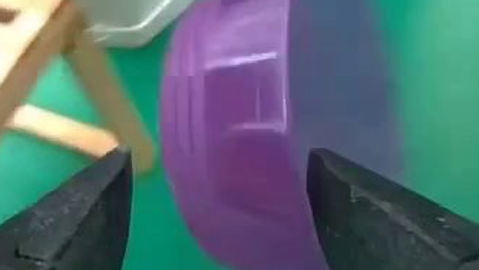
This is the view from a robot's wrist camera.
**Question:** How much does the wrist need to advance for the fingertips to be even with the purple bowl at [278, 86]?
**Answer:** 6 mm

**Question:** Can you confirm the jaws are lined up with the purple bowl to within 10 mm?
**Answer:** nope

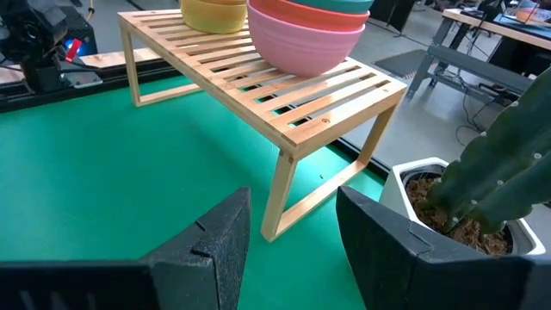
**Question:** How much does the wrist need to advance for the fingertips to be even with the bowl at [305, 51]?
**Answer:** 263 mm

